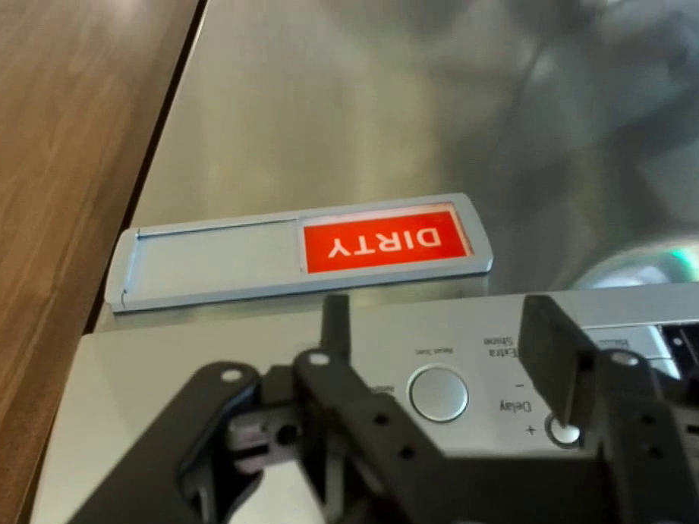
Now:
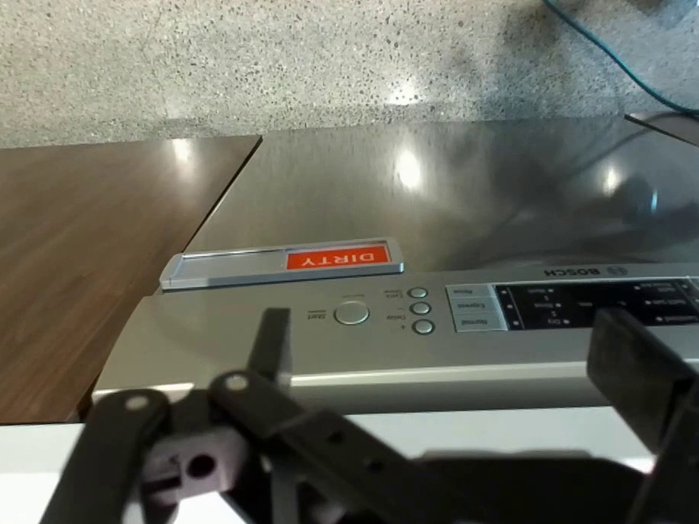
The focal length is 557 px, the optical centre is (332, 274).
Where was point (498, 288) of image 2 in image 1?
[667, 333]
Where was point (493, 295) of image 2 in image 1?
[664, 351]
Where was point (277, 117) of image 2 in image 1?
out of view
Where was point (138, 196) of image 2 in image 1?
[54, 69]
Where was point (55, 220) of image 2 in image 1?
out of view
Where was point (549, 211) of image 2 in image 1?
[667, 120]
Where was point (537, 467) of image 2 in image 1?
on the gripper
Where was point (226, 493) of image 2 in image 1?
on the gripper
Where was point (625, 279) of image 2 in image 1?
out of view
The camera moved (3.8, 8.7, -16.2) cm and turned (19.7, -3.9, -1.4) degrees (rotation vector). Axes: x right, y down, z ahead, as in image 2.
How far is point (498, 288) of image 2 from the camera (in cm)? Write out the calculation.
Same point in image 1: (667, 333)
Lens distortion: small
Without the rotation = (667, 333) rotated by (-19.7, 3.9, 1.4) degrees = (758, 562)
Disparity in y = 562 - 288 = 274 px
Pixels from centre = 562 - 274 = 288 px
Depth = (focal length * move down - pixels from centre * move ahead) / disparity = (557 * 8.7 - 288 * (-16.2)) / 274 = (4845.9 - (-4665.6)) / 274 = 9511.5 / 274 = 34.7 cm
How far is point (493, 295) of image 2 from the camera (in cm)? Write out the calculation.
Same point in image 1: (664, 351)
Lens distortion: small
Without the rotation = (664, 351) rotated by (-19.7, 3.9, 1.4) degrees = (759, 585)
Disparity in y = 585 - 295 = 290 px
Pixels from centre = 585 - 274 = 311 px
Depth = (focal length * move down - pixels from centre * move ahead) / disparity = (557 * 8.7 - 311 * (-16.2)) / 290 = (4845.9 - (-5038.2)) / 290 = 9884.1 / 290 = 34.1 cm
